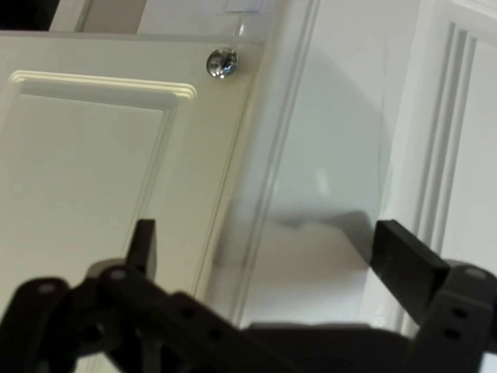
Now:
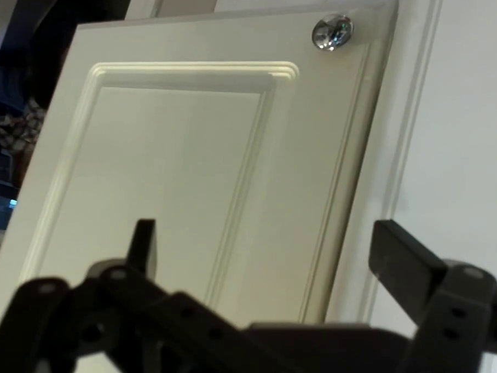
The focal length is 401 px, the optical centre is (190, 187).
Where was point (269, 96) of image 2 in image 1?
[172, 114]
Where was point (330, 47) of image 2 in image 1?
[221, 75]
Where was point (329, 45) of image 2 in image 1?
[220, 73]
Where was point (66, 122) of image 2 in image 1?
out of view
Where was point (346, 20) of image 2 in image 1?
[234, 54]
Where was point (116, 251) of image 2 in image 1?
[29, 251]
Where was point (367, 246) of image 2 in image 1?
[240, 244]
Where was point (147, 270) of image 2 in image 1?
on the gripper
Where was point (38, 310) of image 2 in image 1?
on the gripper
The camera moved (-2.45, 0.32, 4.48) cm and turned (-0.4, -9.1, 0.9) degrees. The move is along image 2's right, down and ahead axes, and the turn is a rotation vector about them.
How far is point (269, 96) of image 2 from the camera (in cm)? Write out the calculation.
In image 1: (172, 114)
Lens distortion: small
With the camera's turn undone = (172, 114) rotated by (0.4, 9.1, -0.9) degrees = (235, 110)
Shift in x = 235 - 269 = -34 px
Pixels from centre = 235 - 190 = 45 px
Depth = (focal length · move right - pixels from centre · move ahead) / shift = (401 · (-2.45) - 45 · 4.48) / (-34) = (-982.45 - 201.6) / (-34) = -1184.05 / (-34) = 34.8 cm
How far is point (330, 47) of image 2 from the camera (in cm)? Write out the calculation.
In image 1: (221, 75)
Lens distortion: small
With the camera's turn undone = (221, 75) rotated by (0.4, 9.1, -0.9) degrees = (285, 68)
Shift in x = 285 - 330 = -45 px
Pixels from centre = 285 - 190 = 95 px
Depth = (focal length · move right - pixels from centre · move ahead) / shift = (401 · (-2.45) - 95 · 4.48) / (-45) = (-982.45 - 425.6) / (-45) = -1408.05 / (-45) = 31.3 cm
